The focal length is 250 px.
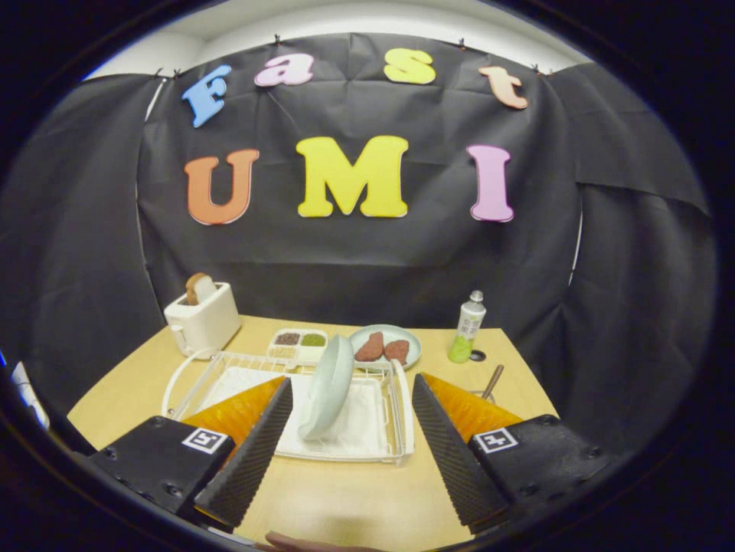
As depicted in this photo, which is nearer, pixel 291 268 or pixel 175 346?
pixel 175 346

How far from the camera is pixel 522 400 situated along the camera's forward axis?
40.8cm

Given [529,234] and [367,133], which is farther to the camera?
[529,234]

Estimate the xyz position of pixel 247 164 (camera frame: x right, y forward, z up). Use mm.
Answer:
(-403, 690, 443)

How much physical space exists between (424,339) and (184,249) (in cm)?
96.5

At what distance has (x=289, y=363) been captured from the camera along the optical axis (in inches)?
20.99

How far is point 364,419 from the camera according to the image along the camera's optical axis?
1.277 feet

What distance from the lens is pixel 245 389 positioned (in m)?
0.43

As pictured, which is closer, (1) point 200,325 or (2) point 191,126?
(1) point 200,325

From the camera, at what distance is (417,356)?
58.1cm

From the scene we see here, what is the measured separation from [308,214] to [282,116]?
430 mm

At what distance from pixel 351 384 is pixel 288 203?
0.64m

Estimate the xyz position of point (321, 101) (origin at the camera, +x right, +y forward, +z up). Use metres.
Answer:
(-0.146, 0.619, 0.684)

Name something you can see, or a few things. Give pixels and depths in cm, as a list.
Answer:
- handle [492, 381]: 33.5 cm

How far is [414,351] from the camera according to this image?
61.9 centimetres

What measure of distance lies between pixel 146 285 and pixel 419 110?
138.3 centimetres

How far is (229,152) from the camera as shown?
66.8cm

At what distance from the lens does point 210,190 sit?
2.337 feet
